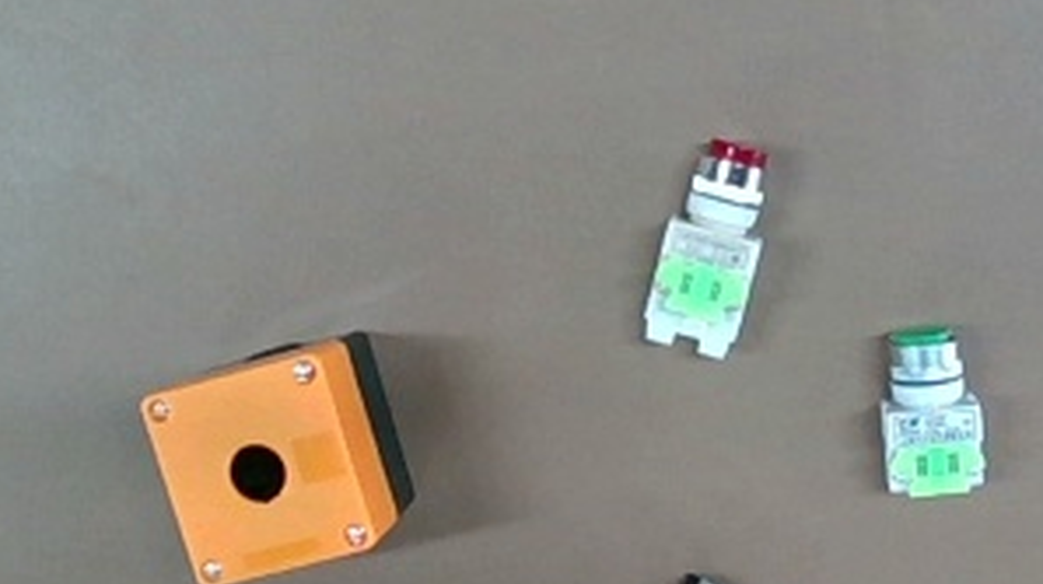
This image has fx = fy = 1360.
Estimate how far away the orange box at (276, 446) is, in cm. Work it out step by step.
Actual span ≈ 7.8 cm
Opposite edges: (251, 361), (310, 562)
Span in pixels = √((310 - 251)² + (562 - 361)²) = 209 px
Distance = focal length × actual span / span in pixels = 1360 × 7.8 / 209 = 50.8 cm
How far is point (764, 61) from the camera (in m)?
0.535
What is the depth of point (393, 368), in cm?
55.9
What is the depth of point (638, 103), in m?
0.539
